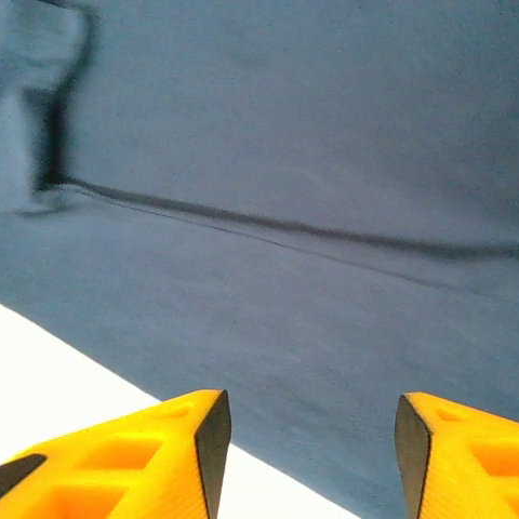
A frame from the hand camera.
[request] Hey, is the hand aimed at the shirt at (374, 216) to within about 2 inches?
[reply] yes
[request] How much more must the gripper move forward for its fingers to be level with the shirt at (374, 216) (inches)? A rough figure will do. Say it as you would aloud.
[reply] three inches
